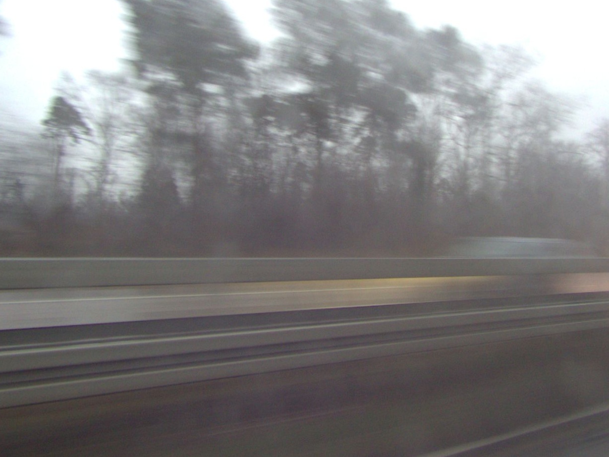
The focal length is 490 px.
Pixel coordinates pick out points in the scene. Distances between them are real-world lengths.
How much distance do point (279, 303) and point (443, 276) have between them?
1.78 m

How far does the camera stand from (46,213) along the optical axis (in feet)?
92.2

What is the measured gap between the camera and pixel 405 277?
4.76 m

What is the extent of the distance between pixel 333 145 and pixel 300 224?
11830 mm

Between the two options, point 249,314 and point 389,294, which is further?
point 389,294

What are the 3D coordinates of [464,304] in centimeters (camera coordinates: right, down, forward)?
(183, 84, 558)

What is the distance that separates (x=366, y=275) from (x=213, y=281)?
142 cm

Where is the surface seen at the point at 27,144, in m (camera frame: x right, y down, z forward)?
(-15.10, -4.39, 26.76)

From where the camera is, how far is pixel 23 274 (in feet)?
9.73

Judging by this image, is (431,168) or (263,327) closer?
(263,327)

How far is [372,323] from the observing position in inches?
161

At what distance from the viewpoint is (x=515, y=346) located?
6.32 metres

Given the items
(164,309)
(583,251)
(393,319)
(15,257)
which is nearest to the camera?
(15,257)

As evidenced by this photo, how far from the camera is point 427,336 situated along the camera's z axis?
441 centimetres

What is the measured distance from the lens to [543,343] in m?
6.36

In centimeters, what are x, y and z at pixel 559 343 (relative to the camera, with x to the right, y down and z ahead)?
(313, 135, 595)

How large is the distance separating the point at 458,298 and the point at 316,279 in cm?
253

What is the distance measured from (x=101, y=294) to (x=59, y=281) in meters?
0.30

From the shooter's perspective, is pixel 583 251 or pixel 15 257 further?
pixel 583 251

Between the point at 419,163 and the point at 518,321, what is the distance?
34.7m

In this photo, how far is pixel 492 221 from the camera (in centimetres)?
4712

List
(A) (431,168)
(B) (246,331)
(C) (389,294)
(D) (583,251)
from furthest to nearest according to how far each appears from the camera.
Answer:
1. (A) (431,168)
2. (D) (583,251)
3. (C) (389,294)
4. (B) (246,331)

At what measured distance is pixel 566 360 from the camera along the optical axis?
5624mm
